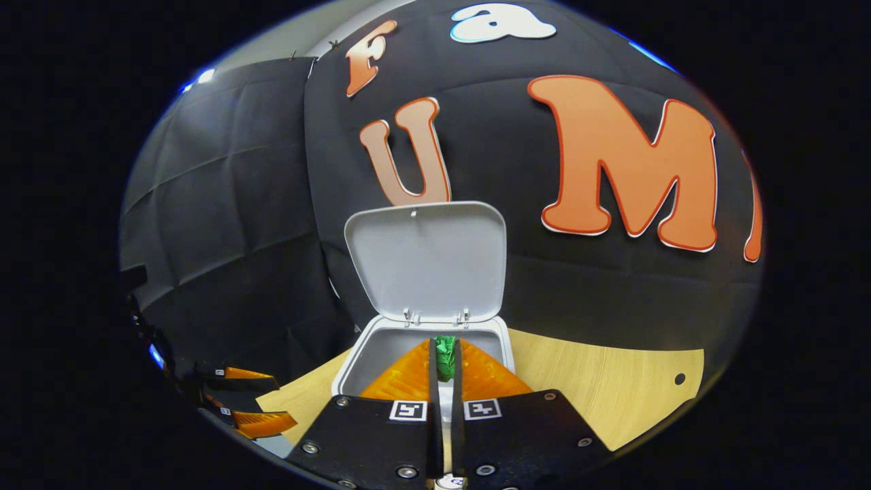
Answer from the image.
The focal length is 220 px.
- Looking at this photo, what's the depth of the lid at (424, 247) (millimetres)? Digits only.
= 232
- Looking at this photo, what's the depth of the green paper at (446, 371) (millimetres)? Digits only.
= 113
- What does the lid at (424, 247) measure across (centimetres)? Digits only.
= 17.5
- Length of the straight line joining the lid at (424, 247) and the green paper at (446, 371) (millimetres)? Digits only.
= 148
